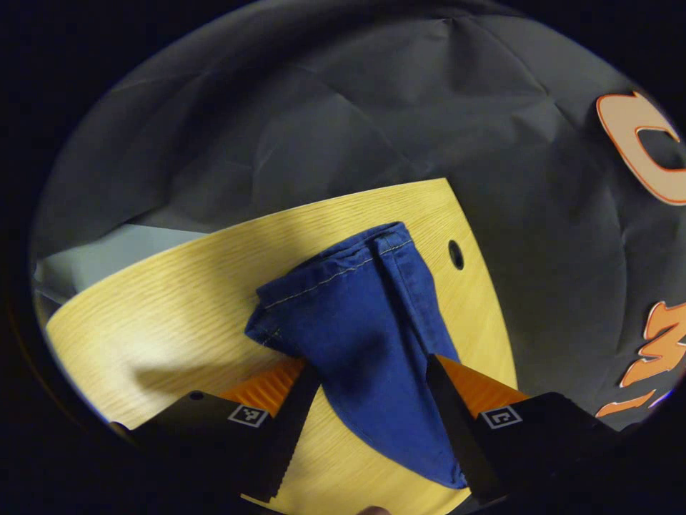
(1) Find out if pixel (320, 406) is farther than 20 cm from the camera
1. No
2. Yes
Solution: 1. No
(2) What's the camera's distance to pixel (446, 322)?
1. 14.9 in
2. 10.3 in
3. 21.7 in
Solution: 2. 10.3 in
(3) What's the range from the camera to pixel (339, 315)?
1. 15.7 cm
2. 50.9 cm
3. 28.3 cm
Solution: 1. 15.7 cm
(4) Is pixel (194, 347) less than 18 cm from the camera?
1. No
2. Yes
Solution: 2. Yes
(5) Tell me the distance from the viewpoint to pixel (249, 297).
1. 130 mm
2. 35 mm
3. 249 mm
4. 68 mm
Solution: 1. 130 mm
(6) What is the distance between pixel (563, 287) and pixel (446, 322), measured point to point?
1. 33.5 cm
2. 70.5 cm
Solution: 1. 33.5 cm
